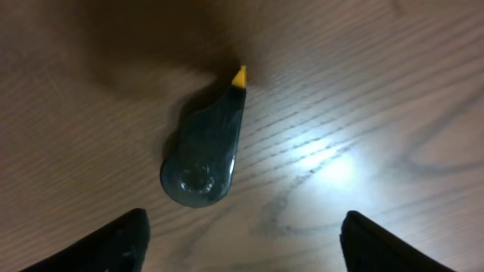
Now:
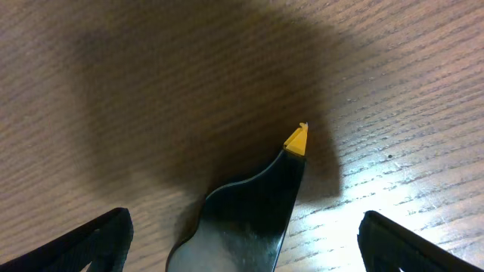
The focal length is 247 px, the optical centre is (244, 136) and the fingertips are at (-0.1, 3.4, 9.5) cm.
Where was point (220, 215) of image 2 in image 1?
[192, 132]
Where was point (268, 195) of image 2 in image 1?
[222, 116]
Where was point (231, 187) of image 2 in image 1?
[198, 114]
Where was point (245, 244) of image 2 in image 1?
[211, 152]
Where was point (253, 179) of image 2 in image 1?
[212, 106]
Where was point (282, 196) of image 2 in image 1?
[232, 115]
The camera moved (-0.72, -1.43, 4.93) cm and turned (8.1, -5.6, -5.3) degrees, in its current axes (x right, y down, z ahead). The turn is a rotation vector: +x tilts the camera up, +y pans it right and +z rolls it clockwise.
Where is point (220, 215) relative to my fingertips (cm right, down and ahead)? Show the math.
In image 1: (192, 132)
Lens distortion: small
Corrected for the turn = (192, 132) rotated by (-8.1, 5.6, 5.3) degrees = (216, 163)
Parallax in y = 163 - 215 = -52 px
Pixels from centre = 163 - 136 = 27 px
Depth = (focal length × move down - pixels from centre × move ahead) / parallax = (247 × (-1.43) - 27 × 4.93) / (-52) = (-353.21 - 133.11) / (-52) = -486.32 / (-52) = 9.4 cm
Right of the camera = (x - centre x) × depth / focal length = (220 - 244) × 9.4 / 247 = -0.9 cm
Down from the camera = (y - centre y) × depth / focal length = (215 - 136) × 9.4 / 247 = 3.0 cm
Offset = (right, down, depth) - fingertips = (-0.9, 3.0, 9.4) - (-0.1, 3.4, 9.5) = (-0.8, -0.4, -0.1) cm
Would the fingertips close on that exact spot? yes
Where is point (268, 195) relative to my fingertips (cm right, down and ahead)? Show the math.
In image 1: (222, 116)
Lens distortion: small
Corrected for the turn = (222, 116) rotated by (-8.1, 5.6, 5.3) degrees = (247, 150)
Parallax in y = 150 - 195 = -45 px
Pixels from centre = 150 - 136 = 14 px
Depth = (focal length × move down - pixels from centre × move ahead) / parallax = (247 × (-1.43) - 14 × 4.93) / (-45) = (-353.21 - 69.02) / (-45) = -422.23 / (-45) = 9.4 cm
Right of the camera = (x - centre x) × depth / focal length = (268 - 244) × 9.4 / 247 = 0.9 cm
Down from the camera = (y - centre y) × depth / focal length = (195 - 136) × 9.4 / 247 = 2.2 cm
Offset = (right, down, depth) - fingertips = (0.9, 2.2, 9.4) - (-0.1, 3.4, 9.5) = (1.0, -1.2, -0.1) cm
Would the fingertips close on that exact spot? maybe
